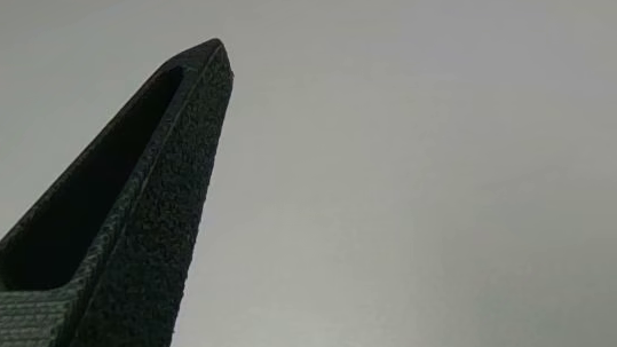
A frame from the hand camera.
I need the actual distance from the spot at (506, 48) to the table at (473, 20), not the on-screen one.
0.026m
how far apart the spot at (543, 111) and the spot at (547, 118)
0.004m
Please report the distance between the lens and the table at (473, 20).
0.322m
